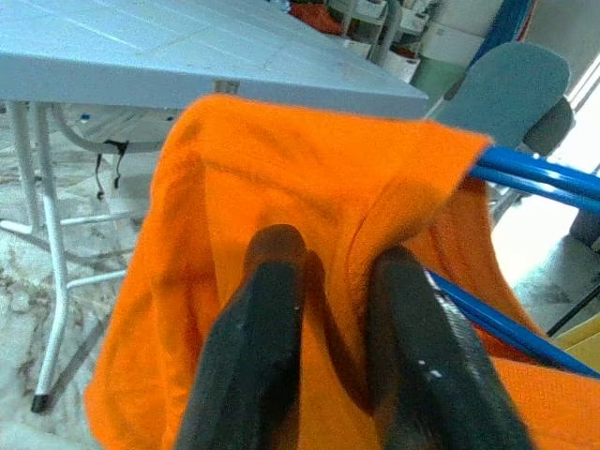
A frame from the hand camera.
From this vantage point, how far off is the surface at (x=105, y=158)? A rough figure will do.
About 88 cm
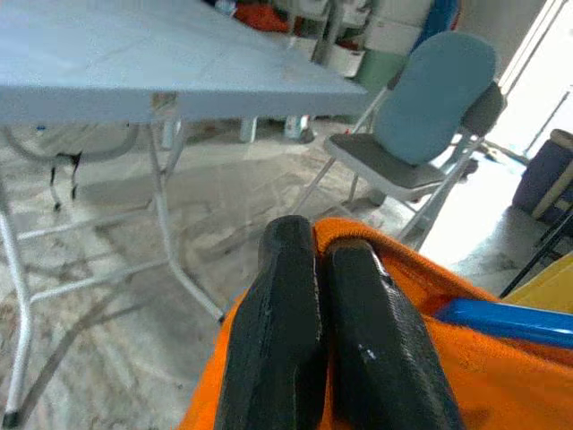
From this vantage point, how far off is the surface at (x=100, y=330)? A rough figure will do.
About 92 cm
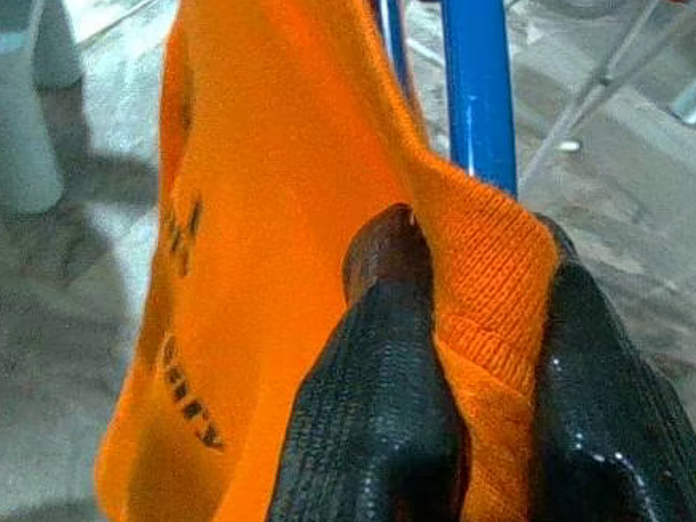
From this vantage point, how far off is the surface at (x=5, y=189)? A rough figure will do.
About 94 cm
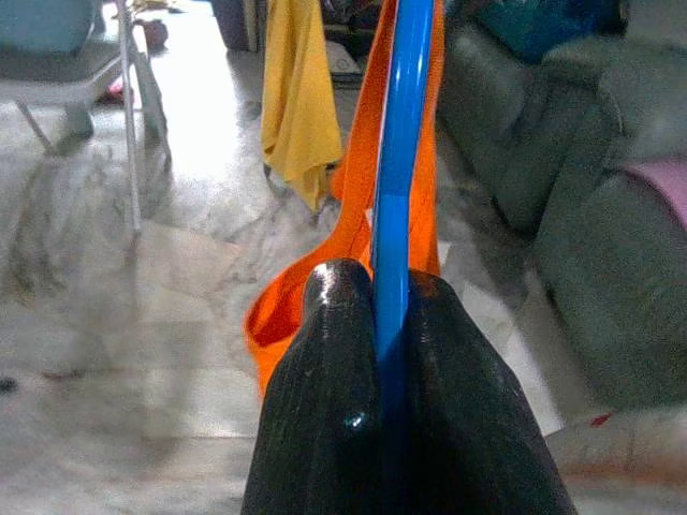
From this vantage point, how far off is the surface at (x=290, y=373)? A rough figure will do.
About 7 cm
